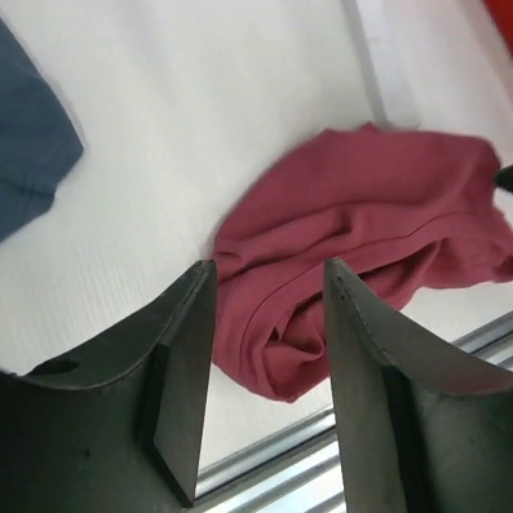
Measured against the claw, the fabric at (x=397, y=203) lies right.
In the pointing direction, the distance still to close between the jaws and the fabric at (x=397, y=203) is 189 mm.
